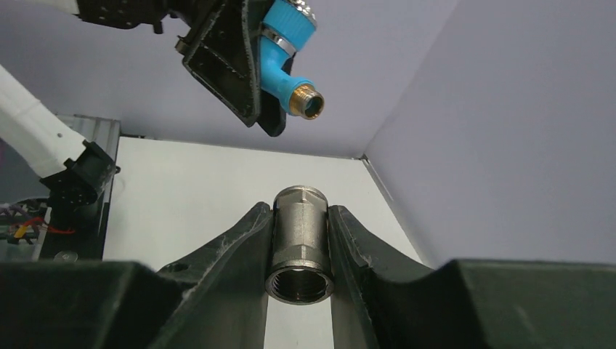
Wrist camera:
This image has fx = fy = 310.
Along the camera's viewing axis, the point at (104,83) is 0.665 m out.
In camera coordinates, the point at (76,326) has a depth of 0.030 m.
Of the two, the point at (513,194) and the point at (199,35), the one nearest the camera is the point at (199,35).
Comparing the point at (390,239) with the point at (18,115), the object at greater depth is the point at (390,239).
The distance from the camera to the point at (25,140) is 0.406 m.
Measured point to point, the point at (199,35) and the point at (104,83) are 0.547 m apart.
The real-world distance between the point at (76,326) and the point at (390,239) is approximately 0.827 m.
